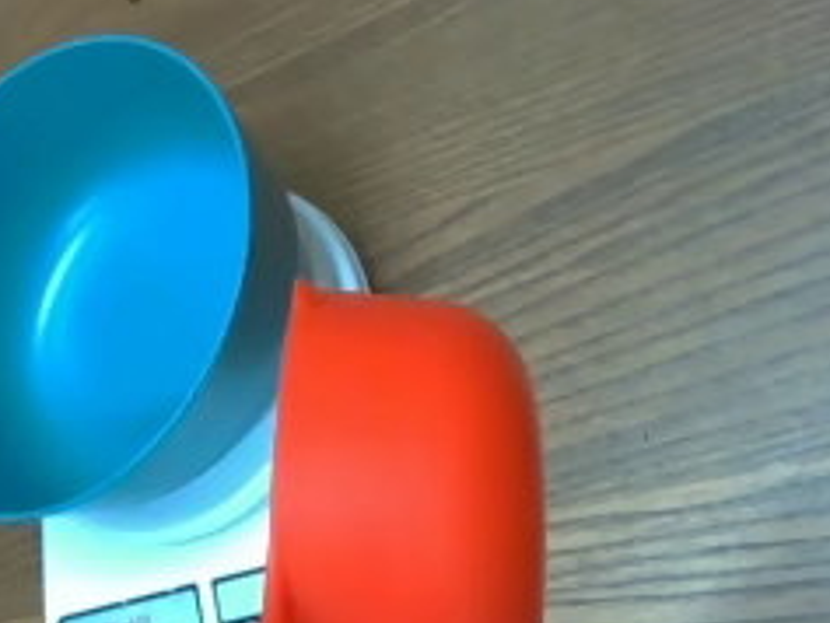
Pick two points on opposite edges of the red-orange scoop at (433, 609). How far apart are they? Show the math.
True size ~ 2.7 cm
Edge pixels: (268, 594), (540, 619)
Size in the image = sqrt((540 - 268)**2 + (619 - 594)**2) = 273 px
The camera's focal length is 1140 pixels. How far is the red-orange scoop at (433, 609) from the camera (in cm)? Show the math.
Distance = focal length * true size / size in the image = 1140 * 2.7 / 273 = 11.3 cm
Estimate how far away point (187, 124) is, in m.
0.41
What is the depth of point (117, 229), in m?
0.45
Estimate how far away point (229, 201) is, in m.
0.42
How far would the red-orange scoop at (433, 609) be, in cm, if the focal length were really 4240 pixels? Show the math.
Distance = focal length * true size / size in the image = 4240 * 2.7 / 273 = 41.9 cm
